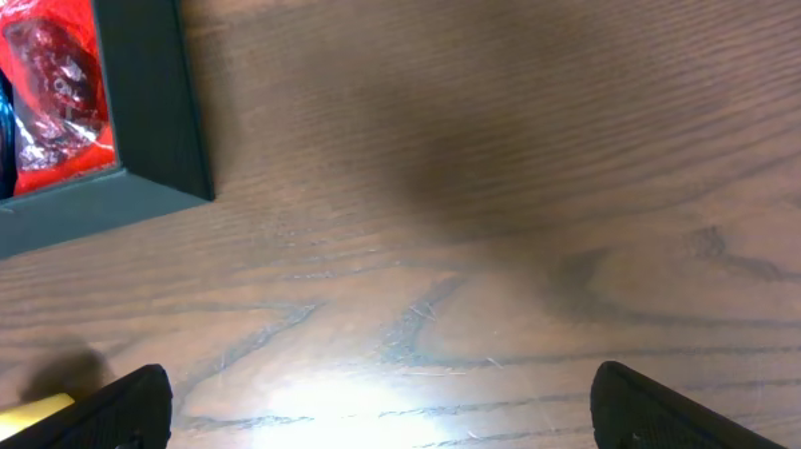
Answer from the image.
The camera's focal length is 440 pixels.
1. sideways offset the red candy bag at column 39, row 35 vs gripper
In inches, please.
7.1 in to the left
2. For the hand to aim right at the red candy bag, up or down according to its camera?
Up
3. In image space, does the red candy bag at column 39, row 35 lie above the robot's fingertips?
Yes
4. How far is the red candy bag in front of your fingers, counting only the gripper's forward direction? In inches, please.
Roughly 7.1 in
